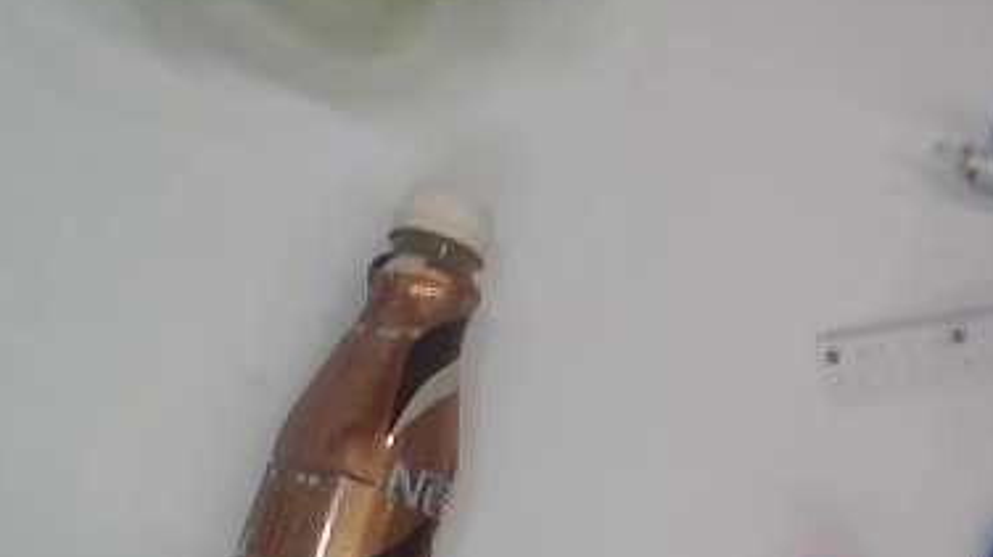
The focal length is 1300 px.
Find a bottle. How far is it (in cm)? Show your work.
Pixel: (336, 545)
Opposite edges: (294, 408), (455, 469)
Size in the image = √((455 − 294)² + (469 − 408)²) = 172 px
Real size ≈ 5.2 cm
Distance from the camera = focal length × real size / size in the image = 1300 × 5.2 / 172 = 39.3 cm
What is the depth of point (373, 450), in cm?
39.2
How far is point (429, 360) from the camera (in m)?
0.411
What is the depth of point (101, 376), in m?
0.435
